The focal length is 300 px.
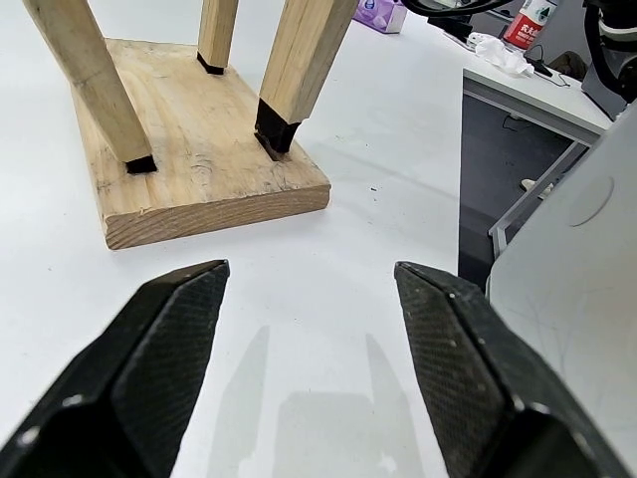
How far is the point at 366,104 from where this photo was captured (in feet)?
1.27

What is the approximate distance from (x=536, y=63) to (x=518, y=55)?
8.08 inches

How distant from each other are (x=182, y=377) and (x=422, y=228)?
21.6 cm

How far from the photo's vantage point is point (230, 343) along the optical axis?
0.474ft

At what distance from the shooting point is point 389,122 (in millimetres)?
367

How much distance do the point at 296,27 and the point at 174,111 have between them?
0.364ft

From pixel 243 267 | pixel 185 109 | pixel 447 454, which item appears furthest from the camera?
pixel 185 109

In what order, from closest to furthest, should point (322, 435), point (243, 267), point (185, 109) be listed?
point (322, 435) < point (243, 267) < point (185, 109)

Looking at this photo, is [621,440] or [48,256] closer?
[621,440]

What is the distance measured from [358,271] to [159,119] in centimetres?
17.2

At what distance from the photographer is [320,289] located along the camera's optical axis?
18.0 cm

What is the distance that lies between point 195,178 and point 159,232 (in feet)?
0.12

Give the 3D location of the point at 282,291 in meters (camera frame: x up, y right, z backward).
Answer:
(-0.021, -0.021, -0.172)

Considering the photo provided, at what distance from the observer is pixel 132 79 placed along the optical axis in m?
0.24

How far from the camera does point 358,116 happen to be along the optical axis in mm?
358

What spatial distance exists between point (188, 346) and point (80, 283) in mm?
108

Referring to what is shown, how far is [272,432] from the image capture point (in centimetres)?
12.5

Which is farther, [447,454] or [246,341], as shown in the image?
[246,341]

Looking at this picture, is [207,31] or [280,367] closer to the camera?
[280,367]

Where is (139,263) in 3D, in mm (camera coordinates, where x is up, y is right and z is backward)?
(-5, -94, -159)

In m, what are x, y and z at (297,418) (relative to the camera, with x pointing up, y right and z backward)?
(-0.071, -0.009, -0.131)

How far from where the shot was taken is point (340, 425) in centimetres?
13.4

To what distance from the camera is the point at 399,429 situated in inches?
5.52
